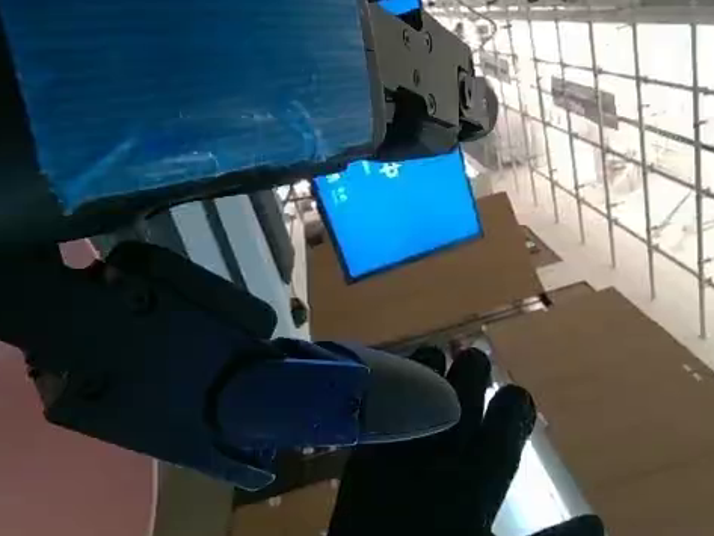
Of the spot at pixel column 296, row 532 and the spot at pixel column 444, row 178, the camera is farther from the spot at pixel column 296, row 532.
Measured from the camera, the spot at pixel column 438, row 184 is 4.4 feet away.
Of the spot at pixel column 216, row 218 and the spot at pixel column 355, row 195, the one sitting further away is the spot at pixel column 355, row 195.
From where the picture was taken, the spot at pixel column 461, row 230 is about 4.5 feet away.
Going straight from the spot at pixel column 355, row 195 to the spot at pixel column 420, row 209 covers 0.5 feet.
Looking through the camera, the spot at pixel column 420, row 209 is about 4.4 feet away.
